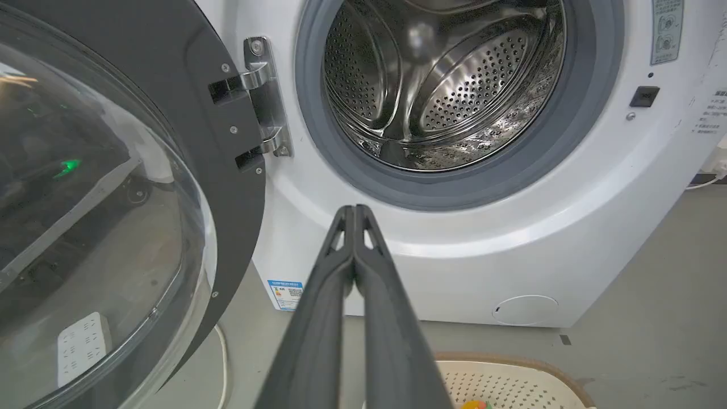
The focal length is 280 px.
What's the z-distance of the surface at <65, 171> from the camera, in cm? Approximately 19.8 centimeters.
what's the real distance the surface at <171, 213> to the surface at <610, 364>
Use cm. Best guess: 76.8 centimeters.
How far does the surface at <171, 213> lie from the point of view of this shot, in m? The camera is 0.259 meters from the surface at <171, 213>.
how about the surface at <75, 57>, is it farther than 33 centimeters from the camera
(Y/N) N
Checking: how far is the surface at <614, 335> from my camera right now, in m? Maybe 0.542 meters.
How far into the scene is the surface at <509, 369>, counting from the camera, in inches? About 15.5 inches.
